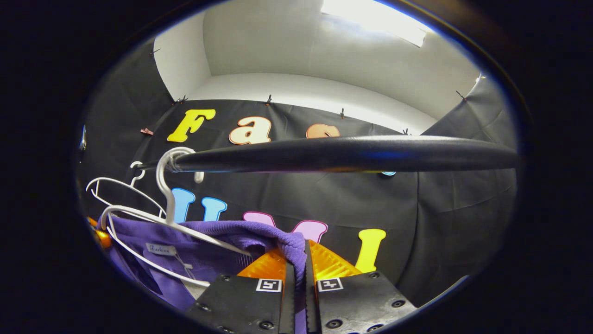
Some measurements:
> Give the depth of the black rail near (343,155) relative to the camera. I need it in cm. A rough figure will do.
6
> The surface at (247,90) or the surface at (344,158): which one is farther away from the camera?
surface at (247,90)
> distance from camera to the surface at (173,136) (cm)? A rough figure will do.
65
> Going by depth from the camera, is the surface at (176,180) the nearer one relative to the surface at (379,105)?
Yes.
> At what distance from the camera does the surface at (375,187) appear (cm)? A rough figure will do.
70
> Camera-to-surface at (404,100) range (cm)? A rough figure will do.
148
> What is the Euclidean distance between the surface at (247,90) and the black rail near (343,155) (cm)? A rough figure will do.
166
